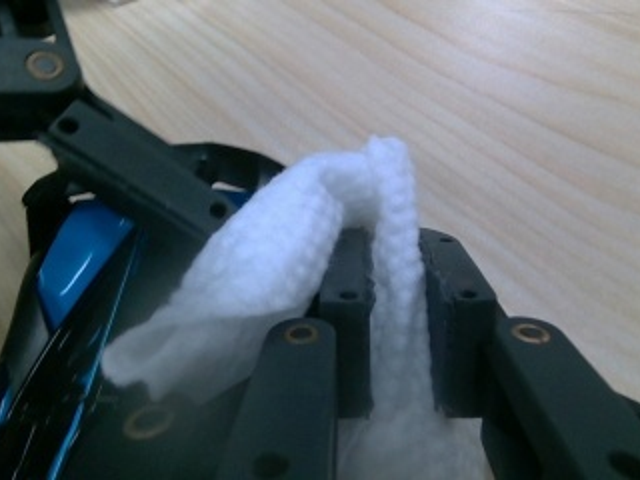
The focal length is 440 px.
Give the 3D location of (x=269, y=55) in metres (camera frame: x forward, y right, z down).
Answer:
(0.171, -0.020, -0.072)

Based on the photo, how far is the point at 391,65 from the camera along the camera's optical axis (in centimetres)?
15.4

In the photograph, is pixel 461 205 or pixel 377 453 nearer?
pixel 377 453

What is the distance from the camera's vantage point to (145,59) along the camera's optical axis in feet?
0.61

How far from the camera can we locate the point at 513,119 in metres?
0.13

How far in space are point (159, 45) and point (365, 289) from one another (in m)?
0.17

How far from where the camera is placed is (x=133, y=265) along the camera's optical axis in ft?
0.33

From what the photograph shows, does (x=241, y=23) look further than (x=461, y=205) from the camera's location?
Yes

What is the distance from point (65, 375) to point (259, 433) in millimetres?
59

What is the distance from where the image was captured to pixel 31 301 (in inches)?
4.07

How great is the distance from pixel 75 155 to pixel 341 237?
4.8 centimetres

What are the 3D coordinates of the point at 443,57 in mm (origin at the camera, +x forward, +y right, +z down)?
(151, 44, -65)

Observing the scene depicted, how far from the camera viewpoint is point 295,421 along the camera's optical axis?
0.05 m

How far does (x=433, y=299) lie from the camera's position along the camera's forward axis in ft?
0.24

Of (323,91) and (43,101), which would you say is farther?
(323,91)

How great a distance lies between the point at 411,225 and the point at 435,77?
3.36 inches

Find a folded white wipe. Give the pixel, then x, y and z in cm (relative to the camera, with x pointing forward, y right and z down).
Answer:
(279, 263), at (6.8, -0.6, 0.4)

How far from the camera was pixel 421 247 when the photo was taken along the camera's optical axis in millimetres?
83
